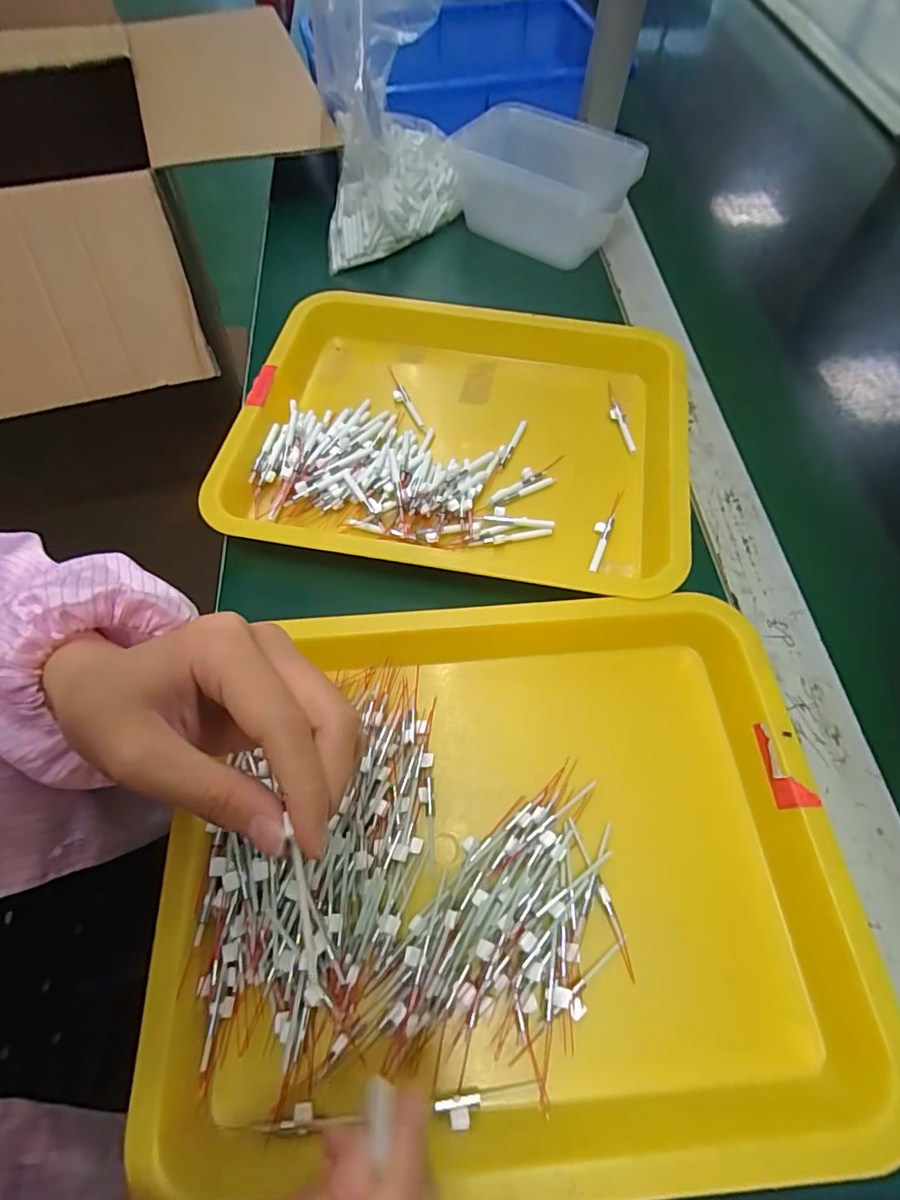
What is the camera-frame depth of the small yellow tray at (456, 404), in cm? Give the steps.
Edges: (200, 487), (691, 564)
Actual size parallel to the image plane: about 38.1 cm
Size in pixels = sqrt((691 - 200)^2 + (564 - 487)^2) = 497 px
Focal length: about 540 px
Distance = focal length * actual size / size in pixels = 540 * 38.1 / 497 = 41.4 cm
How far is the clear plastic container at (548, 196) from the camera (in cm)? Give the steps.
Edges: (450, 137), (627, 196)
Actual size parallel to the image plane: about 18.9 cm
Size in pixels = sqrt((627 - 450)^2 + (196 - 137)^2) = 187 px
Distance = focal length * actual size / size in pixels = 540 * 18.9 / 187 = 54.6 cm
